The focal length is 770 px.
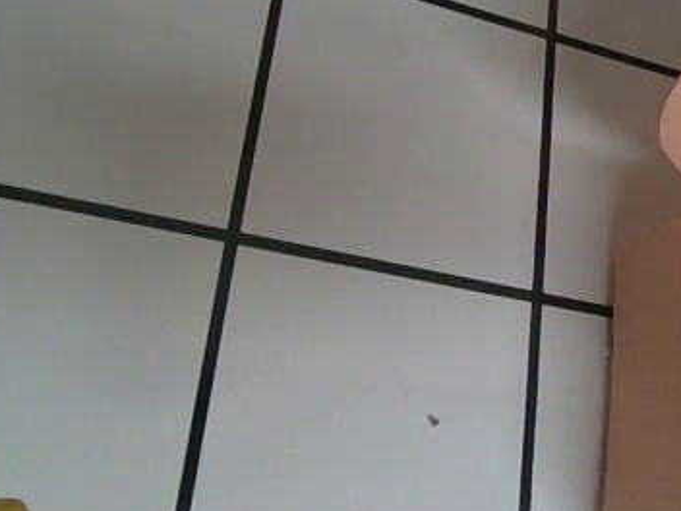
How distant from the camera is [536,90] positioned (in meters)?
0.269

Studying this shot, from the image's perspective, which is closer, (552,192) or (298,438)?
(298,438)

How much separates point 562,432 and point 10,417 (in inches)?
6.25

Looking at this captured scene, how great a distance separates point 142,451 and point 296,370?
0.047m

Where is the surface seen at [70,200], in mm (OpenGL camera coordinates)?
(-75, 15, -221)

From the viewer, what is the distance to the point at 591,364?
246 mm

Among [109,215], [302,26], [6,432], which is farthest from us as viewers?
[302,26]

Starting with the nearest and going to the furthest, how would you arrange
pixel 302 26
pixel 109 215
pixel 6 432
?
pixel 6 432, pixel 109 215, pixel 302 26

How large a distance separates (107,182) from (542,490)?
6.24 inches

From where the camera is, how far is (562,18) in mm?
280

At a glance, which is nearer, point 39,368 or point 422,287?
point 39,368

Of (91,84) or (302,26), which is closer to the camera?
(91,84)

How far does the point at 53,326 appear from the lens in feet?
0.691

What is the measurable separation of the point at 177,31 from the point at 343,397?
0.123m

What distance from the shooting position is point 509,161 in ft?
0.847

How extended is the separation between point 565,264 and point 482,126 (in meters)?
0.055

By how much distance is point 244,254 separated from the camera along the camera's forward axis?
0.228m

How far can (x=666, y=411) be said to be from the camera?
21.4 centimetres

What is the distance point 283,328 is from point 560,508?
0.333ft

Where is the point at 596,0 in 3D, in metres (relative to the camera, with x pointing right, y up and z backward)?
(0.098, 0.098, -0.286)

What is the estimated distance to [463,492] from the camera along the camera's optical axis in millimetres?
224

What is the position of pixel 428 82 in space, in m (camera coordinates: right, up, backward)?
(0.030, 0.059, -0.259)

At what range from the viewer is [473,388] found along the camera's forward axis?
0.234m
